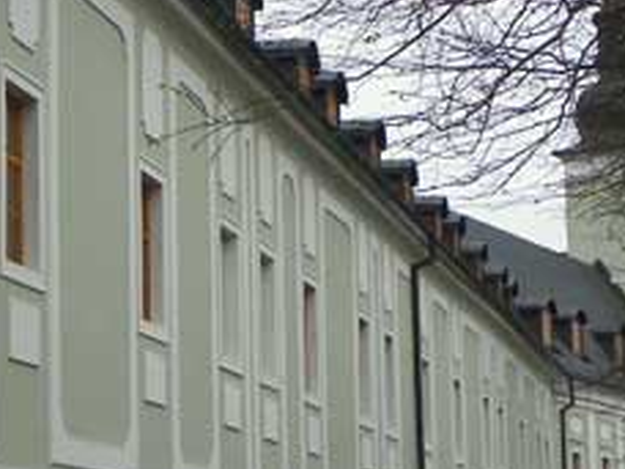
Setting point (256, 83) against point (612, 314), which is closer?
point (256, 83)

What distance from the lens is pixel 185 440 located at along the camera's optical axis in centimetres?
2227

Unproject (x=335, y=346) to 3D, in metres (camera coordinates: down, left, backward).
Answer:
(1.68, -0.35, -30.66)

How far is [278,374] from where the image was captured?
26931mm

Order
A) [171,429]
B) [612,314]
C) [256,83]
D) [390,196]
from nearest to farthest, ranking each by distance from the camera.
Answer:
[171,429]
[256,83]
[390,196]
[612,314]

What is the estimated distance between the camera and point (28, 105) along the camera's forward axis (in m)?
18.1

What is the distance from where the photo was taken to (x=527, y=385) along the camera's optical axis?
5417 centimetres

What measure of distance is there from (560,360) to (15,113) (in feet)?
146

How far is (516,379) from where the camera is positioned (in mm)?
51956

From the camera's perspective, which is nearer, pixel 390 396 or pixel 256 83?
pixel 256 83

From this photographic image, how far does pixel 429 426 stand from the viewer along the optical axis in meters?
38.8

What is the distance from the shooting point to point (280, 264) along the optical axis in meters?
27.6

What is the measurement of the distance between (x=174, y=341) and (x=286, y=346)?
5.55 m

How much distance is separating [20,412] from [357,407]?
1526cm

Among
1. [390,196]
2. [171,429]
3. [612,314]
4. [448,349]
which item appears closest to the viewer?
[171,429]

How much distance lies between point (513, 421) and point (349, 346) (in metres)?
19.9

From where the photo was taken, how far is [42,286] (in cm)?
1776

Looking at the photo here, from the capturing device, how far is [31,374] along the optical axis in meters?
17.5

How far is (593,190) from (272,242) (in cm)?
1502

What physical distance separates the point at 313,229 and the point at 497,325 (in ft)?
61.9

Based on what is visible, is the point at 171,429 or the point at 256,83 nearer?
the point at 171,429

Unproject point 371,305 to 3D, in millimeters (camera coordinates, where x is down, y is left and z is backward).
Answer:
(1175, -967, -33848)

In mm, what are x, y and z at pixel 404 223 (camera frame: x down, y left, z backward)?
(-192, -1616, -36348)
